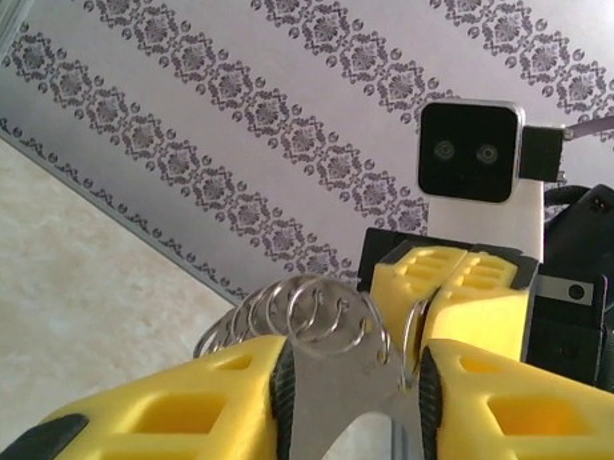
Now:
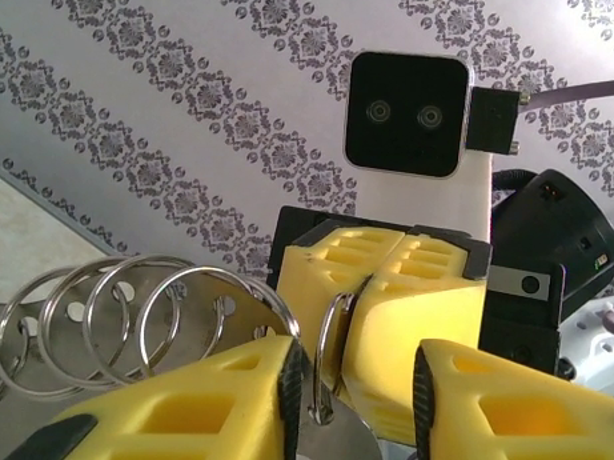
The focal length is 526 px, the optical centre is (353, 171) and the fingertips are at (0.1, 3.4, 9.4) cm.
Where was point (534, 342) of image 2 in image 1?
[579, 340]
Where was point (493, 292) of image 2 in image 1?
[544, 298]
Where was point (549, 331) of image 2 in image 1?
[593, 331]
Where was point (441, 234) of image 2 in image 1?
[497, 251]
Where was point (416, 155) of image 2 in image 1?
[476, 185]
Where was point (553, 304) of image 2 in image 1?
[596, 308]
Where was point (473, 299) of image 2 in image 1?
[517, 306]
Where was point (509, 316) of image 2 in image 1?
[558, 318]
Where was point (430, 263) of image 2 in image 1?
[486, 276]
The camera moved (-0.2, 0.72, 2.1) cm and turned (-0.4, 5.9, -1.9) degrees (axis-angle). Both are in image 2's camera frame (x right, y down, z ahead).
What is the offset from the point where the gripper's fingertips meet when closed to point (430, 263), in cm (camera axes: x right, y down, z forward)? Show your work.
In image 1: (486, 276)
Lens distortion: small
Corrected for the turn = (486, 276) rotated by (0.4, -5.9, 1.9) degrees = (426, 274)
Shift in y = 274 - 263 = 11 px
Pixels from centre = 274 - 171 = 103 px
Depth = (focal length * move down - pixels from centre * move ahead) / shift = (526 * 0.72 - 103 * 2.1) / 11 = (378.72 - 216.3) / 11 = 162.42 / 11 = 14.8 cm
Right of the camera = (x - centre x) * depth / focal length = (430 - 353) * 14.8 / 526 = 2.2 cm
Down from the camera = (y - centre y) * depth / focal length = (263 - 171) * 14.8 / 526 = 2.6 cm
From the fingertips = (right, down, depth) - fingertips = (2.2, 2.6, 14.8) - (0.1, 3.4, 9.4) = (2.1, -0.8, 5.4) cm
Between the fingers? no
